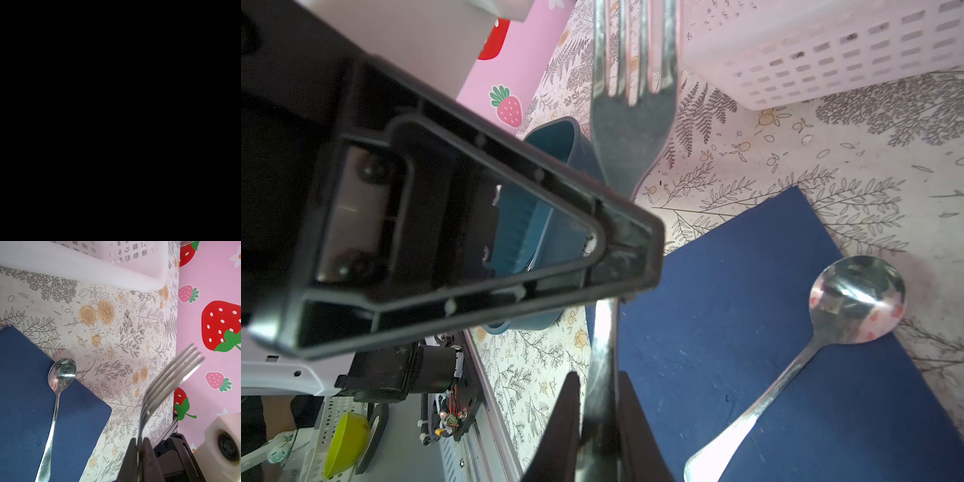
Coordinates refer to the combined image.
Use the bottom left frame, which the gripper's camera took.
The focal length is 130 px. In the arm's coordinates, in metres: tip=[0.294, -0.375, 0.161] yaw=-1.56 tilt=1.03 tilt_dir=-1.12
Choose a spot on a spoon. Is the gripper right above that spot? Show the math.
Spoon: pixel (59, 387)
Spot straight below the gripper: (44, 404)
Gap right in the picture ~ 0.018 m
Gap up in the picture ~ 0.017 m
Picture right, in the arm's axes = (cos(yaw), sin(yaw)) = (cos(-1.56), sin(-1.56)) = (0.011, -1.000)
Picture up, in the arm's axes = (-sin(yaw), cos(yaw)) = (1.000, 0.011)
Move = gap right * picture right + gap up * picture up = 0.018 * (0.011, -1.000) + 0.017 * (1.000, 0.011) = (0.017, -0.018) m
New position = tip + move = (0.294, -0.375) + (0.017, -0.018) = (0.311, -0.393) m
Distance to move = sqrt(0.017**2 + (-0.018)**2) = 0.025 m
Lined up (within 0.02 m)? 0.025 >= 0.02, so no
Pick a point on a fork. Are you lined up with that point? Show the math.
Fork: pixel (163, 382)
Spot straight below the gripper: (44, 404)
Gap right in the picture ~ 0.003 m
Gap up in the picture ~ 0.042 m
Picture right, in the arm's axes = (cos(yaw), sin(yaw)) = (cos(-1.56), sin(-1.56)) = (0.011, -1.000)
Picture up, in the arm's axes = (-sin(yaw), cos(yaw)) = (1.000, 0.011)
Move = gap right * picture right + gap up * picture up = 0.003 * (0.011, -1.000) + 0.042 * (1.000, 0.011) = (0.042, -0.003) m
New position = tip + move = (0.294, -0.375) + (0.042, -0.003) = (0.336, -0.378) m
Distance to move = sqrt(0.042**2 + (-0.003)**2) = 0.042 m
Lined up (within 0.02 m)? 0.042 >= 0.02, so no
